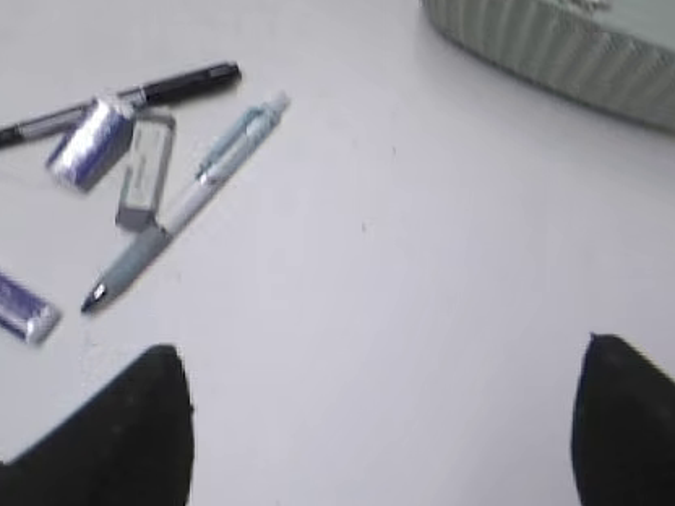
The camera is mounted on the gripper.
Prompt: If the left side of the image is trimmed away right up to the gripper, is the pens at (180, 211) removed?
Response: Yes.

Prompt: Is the basket at (604, 54)'s pixel x-coordinate greater than half the image width?
Response: Yes.

